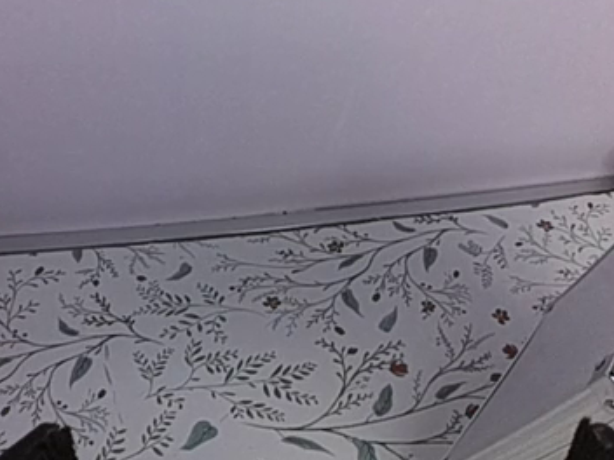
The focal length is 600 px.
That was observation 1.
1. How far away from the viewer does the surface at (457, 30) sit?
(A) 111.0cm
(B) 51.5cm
(B) 51.5cm
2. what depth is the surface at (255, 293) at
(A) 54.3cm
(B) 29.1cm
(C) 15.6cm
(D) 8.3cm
(A) 54.3cm
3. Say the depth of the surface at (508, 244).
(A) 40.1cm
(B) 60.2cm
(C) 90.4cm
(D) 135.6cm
(B) 60.2cm
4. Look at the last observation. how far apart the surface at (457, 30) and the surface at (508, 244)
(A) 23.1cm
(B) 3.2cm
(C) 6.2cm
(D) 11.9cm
(A) 23.1cm
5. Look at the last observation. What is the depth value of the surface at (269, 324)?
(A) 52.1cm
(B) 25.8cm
(A) 52.1cm
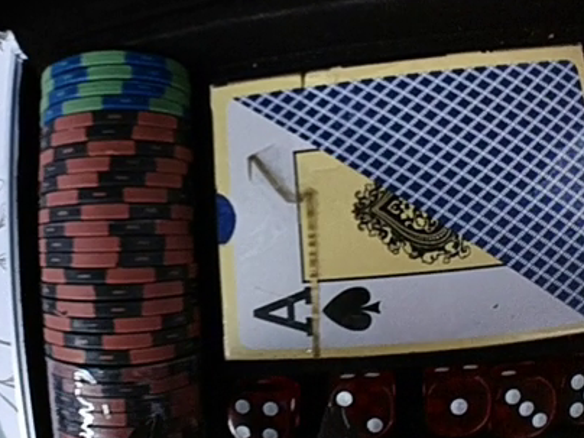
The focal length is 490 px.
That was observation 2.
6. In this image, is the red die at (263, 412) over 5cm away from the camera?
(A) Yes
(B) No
(A) Yes
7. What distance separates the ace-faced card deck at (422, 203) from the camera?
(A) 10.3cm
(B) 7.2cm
(A) 10.3cm
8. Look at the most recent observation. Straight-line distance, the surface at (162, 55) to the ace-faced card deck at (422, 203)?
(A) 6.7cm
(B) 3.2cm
(A) 6.7cm
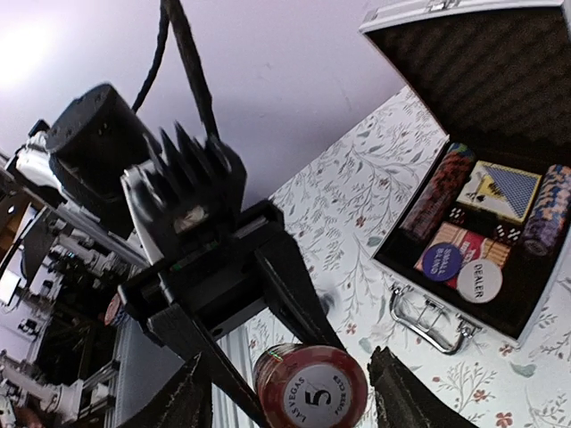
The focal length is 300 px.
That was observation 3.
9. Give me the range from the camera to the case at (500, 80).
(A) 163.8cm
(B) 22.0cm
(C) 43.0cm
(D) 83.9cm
(B) 22.0cm
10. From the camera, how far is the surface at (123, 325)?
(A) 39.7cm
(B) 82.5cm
(B) 82.5cm
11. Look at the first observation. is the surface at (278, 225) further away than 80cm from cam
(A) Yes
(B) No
(B) No
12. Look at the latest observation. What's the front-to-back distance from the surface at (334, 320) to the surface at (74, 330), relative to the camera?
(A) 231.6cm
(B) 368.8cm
(A) 231.6cm
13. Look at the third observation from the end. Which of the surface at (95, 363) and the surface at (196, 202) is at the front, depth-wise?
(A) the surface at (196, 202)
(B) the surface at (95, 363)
(B) the surface at (95, 363)
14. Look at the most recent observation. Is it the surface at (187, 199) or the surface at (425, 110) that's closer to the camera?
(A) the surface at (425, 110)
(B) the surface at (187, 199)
(B) the surface at (187, 199)
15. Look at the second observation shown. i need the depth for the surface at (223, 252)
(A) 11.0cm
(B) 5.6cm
(A) 11.0cm
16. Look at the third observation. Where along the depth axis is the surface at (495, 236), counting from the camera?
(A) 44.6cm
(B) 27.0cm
(B) 27.0cm
